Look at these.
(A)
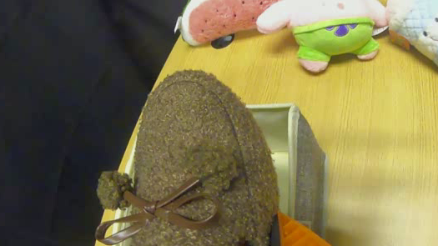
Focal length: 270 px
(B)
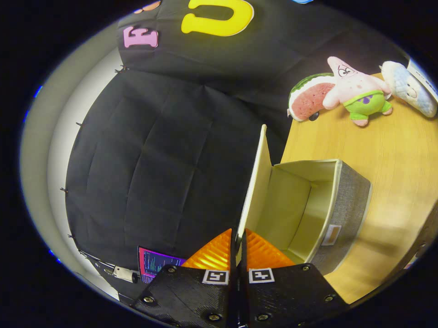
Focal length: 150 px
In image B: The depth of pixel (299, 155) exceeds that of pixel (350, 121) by 19.5 cm.
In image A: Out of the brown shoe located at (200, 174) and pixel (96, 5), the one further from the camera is pixel (96, 5).
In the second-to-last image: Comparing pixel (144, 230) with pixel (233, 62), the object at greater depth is pixel (233, 62).
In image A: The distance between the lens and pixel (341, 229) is 30.2 cm.
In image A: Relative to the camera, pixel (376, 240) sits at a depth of 27.2 cm.
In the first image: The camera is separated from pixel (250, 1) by 45.0 cm.
